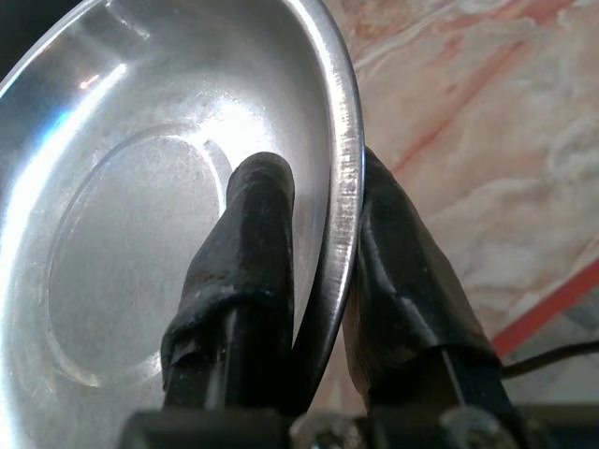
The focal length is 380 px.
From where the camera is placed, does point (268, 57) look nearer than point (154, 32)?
Yes

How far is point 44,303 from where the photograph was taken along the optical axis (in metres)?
0.15

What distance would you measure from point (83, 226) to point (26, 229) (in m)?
0.04

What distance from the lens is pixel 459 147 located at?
0.853 feet

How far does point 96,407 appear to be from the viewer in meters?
0.12

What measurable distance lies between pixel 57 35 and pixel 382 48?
359mm

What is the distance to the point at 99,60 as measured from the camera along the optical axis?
0.17 metres

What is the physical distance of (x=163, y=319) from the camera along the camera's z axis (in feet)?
0.38

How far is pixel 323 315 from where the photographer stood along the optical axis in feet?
0.21

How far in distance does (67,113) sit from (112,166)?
0.04m

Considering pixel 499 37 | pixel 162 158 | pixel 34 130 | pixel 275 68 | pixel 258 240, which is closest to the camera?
pixel 258 240

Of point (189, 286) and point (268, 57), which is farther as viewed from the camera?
point (268, 57)

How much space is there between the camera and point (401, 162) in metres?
0.28

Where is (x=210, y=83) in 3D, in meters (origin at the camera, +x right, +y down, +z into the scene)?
(-0.033, -0.052, 0.144)

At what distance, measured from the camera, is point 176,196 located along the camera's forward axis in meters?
0.13

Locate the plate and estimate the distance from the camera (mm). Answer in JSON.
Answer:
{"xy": [122, 215], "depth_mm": 145}

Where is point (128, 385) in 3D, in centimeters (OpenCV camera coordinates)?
(-5.2, 5.3, 11.7)

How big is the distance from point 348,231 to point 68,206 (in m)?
0.15
